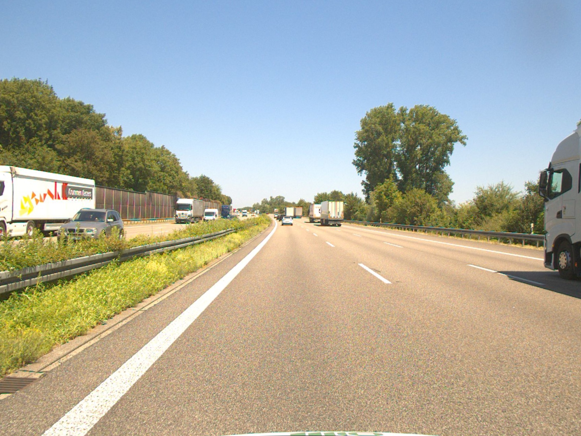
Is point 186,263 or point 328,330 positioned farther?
point 186,263

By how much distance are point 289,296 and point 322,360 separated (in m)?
5.30

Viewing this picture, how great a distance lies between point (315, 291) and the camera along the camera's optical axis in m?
12.2

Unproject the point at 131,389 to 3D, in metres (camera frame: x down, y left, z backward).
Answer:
(1.46, 1.43, -5.31)

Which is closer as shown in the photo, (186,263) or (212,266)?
(186,263)

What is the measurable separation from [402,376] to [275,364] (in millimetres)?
1346

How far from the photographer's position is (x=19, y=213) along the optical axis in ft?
111

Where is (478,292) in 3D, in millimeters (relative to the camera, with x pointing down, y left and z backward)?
(1475, -3930, -12139)

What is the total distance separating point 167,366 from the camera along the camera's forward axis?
19.8 feet

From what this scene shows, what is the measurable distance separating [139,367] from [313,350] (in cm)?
195

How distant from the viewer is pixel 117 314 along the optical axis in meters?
9.38

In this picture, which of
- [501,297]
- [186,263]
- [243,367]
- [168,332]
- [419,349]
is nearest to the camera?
[243,367]

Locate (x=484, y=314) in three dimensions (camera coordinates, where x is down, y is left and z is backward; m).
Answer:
(1.50, -3.18, -9.52)

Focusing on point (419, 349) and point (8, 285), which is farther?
point (8, 285)

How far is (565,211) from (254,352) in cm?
1175

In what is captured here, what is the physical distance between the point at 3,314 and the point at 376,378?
493cm

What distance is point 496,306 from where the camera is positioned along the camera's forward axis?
1017 centimetres

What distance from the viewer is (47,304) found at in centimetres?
777

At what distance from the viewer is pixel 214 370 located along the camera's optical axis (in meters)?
5.92

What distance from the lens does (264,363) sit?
20.4ft

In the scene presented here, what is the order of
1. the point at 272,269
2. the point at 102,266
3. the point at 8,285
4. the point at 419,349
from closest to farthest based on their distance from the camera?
the point at 419,349 → the point at 8,285 → the point at 102,266 → the point at 272,269

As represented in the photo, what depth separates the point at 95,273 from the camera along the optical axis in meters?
12.2

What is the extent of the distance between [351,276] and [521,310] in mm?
5915
